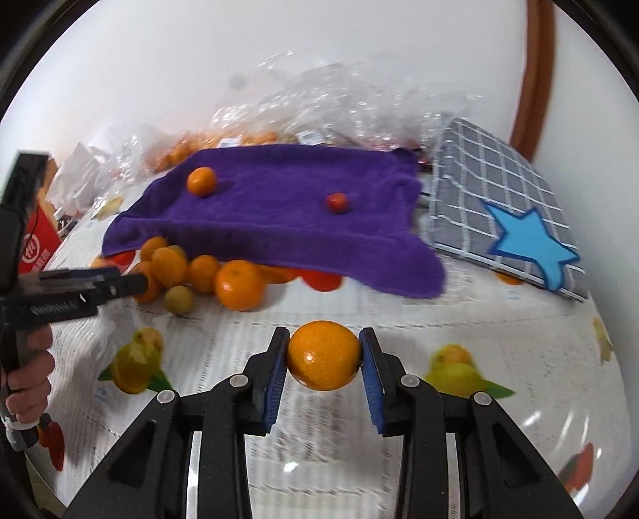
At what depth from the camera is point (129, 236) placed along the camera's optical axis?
0.754 feet

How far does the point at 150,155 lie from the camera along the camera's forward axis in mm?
352

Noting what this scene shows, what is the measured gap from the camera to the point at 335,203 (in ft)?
0.85

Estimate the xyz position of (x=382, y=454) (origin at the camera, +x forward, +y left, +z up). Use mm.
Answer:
(115, -36, -110)

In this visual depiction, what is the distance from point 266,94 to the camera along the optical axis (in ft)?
1.25

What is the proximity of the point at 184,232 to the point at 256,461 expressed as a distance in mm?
206

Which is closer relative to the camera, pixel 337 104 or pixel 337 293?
pixel 337 293

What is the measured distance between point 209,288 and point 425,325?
17.7cm

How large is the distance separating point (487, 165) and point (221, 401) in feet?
1.39

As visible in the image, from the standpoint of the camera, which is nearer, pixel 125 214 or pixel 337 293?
pixel 337 293

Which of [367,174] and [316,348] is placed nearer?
[316,348]

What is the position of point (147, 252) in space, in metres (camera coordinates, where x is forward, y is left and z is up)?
(0.203, 0.177, 0.019)

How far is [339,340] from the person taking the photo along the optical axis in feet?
0.34

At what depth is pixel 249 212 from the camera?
27.3 cm

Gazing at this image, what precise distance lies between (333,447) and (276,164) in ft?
1.19

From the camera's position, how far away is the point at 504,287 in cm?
19.8

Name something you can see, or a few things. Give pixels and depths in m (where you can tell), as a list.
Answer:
- red box (38,244)
- blue star (503,216): 0.249 m

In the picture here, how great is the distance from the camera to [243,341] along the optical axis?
170mm
